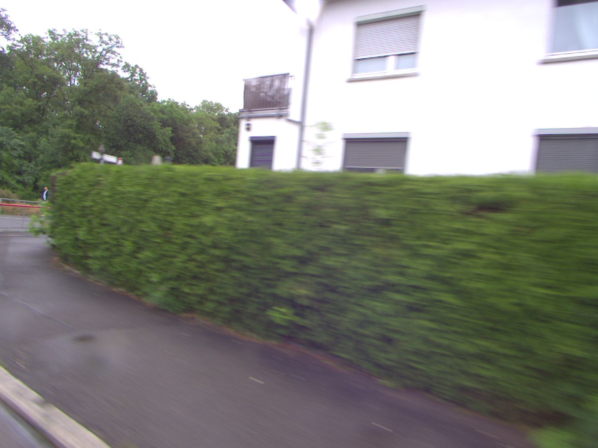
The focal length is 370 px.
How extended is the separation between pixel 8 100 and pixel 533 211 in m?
41.9

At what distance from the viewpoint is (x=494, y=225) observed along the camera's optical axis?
9.39ft

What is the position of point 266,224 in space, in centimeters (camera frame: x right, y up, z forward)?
(-35, -1, 407)

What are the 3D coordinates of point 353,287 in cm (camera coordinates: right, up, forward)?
(52, -59, 349)

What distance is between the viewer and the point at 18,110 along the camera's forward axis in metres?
34.2

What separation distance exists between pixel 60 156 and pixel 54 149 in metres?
1.00

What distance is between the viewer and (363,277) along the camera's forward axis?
3429 mm

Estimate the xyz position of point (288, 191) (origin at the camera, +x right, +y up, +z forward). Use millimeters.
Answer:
(-107, 331, 3988)

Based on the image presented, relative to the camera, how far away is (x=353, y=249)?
3531 mm

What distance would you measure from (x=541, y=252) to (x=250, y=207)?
2.88 m

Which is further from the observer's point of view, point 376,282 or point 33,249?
point 33,249

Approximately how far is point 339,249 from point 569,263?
1.87 m

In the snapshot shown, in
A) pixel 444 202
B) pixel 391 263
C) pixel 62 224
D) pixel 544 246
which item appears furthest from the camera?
pixel 62 224

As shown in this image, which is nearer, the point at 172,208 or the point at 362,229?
the point at 362,229

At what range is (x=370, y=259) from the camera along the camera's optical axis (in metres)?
3.42

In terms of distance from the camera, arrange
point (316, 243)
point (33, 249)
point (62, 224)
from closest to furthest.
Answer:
point (316, 243) → point (62, 224) → point (33, 249)

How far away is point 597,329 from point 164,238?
15.6 feet

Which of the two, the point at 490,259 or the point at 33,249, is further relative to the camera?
the point at 33,249

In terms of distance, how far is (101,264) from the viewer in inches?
249

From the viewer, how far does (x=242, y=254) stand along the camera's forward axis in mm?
4343

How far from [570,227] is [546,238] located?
0.17 m

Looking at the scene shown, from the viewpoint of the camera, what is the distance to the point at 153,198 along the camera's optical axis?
17.4 ft

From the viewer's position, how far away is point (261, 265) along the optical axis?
165 inches
